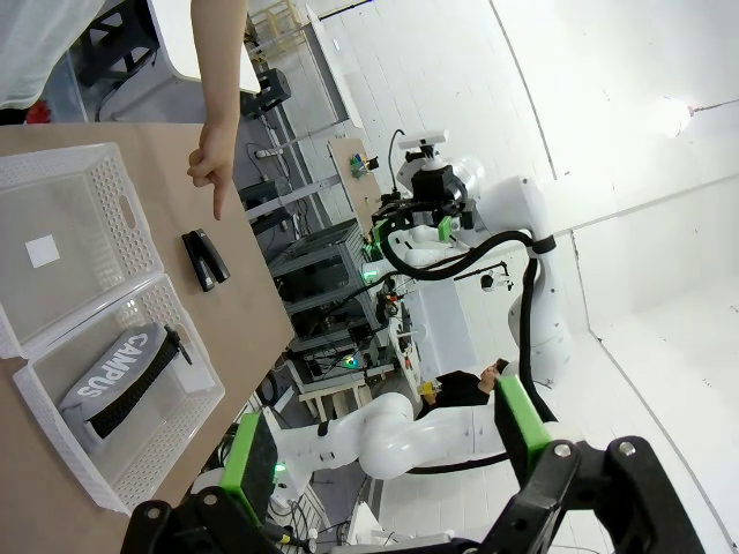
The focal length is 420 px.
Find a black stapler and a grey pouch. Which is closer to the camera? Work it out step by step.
Black stapler: pixel (206, 260), depth ≈ 72.3 cm
Grey pouch: pixel (101, 398), depth ≈ 40.5 cm
Comparison: 40.5 < 72.3
Closer to the camera: grey pouch
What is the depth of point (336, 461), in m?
0.913
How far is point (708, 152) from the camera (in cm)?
323.7
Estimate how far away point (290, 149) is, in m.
3.656
